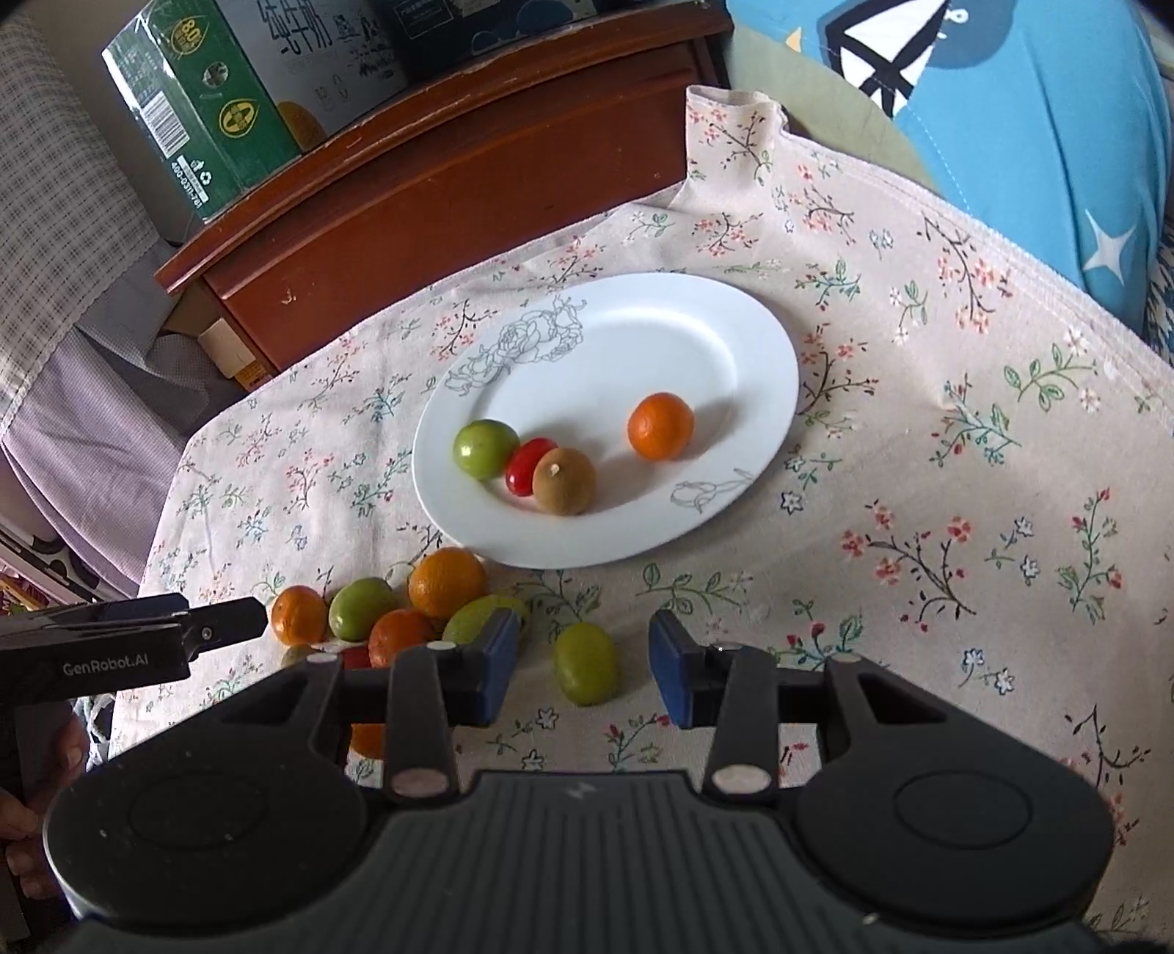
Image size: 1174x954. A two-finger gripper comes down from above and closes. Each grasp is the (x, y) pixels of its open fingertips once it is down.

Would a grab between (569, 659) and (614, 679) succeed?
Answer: No

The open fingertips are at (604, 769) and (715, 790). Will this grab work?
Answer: No

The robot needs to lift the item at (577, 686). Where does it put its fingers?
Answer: [[537, 678], [650, 661]]

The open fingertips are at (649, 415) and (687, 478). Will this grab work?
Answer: Yes

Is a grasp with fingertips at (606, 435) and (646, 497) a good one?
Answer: No

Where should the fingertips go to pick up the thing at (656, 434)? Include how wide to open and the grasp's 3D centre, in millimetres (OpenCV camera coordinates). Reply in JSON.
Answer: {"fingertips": [[621, 462], [712, 429]], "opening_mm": 43, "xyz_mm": [38, -21, 239]}

